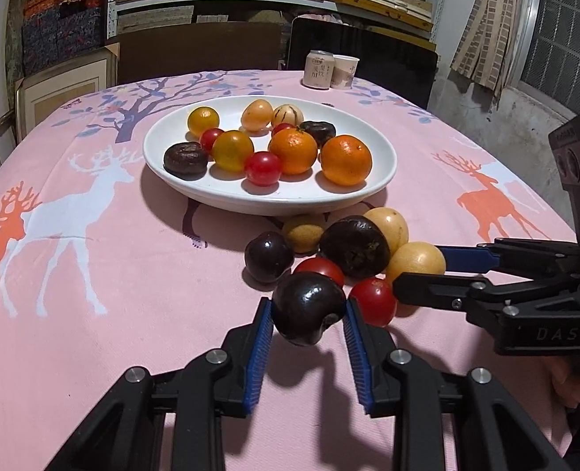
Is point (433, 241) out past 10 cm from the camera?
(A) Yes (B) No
(A)

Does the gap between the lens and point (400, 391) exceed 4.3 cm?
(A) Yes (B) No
(A)

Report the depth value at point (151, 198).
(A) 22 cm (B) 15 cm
(A)

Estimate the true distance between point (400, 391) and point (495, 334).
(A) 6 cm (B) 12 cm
(A)

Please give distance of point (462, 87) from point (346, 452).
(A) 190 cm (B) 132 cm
(A)

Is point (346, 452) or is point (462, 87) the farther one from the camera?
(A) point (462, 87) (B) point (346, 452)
(A)

